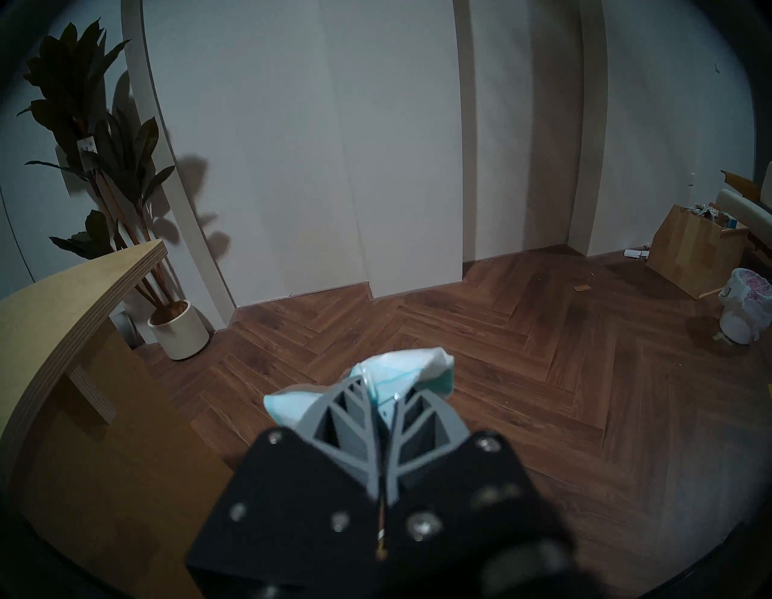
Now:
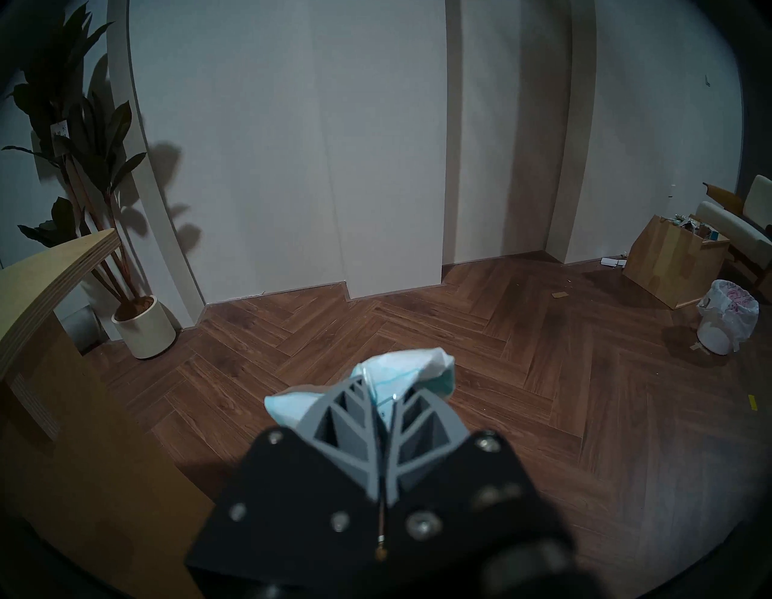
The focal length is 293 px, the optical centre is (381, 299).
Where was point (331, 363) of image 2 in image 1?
[356, 360]
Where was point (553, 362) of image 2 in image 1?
[575, 355]
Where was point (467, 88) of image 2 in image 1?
[480, 87]
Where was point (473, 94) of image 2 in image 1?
[486, 92]
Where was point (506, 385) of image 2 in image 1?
[528, 379]
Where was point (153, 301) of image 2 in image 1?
[187, 305]
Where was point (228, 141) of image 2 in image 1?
[252, 152]
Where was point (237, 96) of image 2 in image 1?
[258, 108]
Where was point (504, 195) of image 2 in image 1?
[523, 190]
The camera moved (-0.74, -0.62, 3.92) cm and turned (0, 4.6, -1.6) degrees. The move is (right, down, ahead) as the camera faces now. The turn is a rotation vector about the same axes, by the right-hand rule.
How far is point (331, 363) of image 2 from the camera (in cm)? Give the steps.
Same point in image 1: (356, 360)
Lens distortion: small
Without the rotation = (356, 360) rotated by (0, -4.6, 1.6) degrees = (330, 360)
Parallax in y = 360 - 363 = -3 px, too small to triangulate
Depth ~ 112.4 cm
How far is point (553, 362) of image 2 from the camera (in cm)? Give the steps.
Same point in image 1: (575, 355)
Lens distortion: too large to triangulate
Depth ~ 104.8 cm
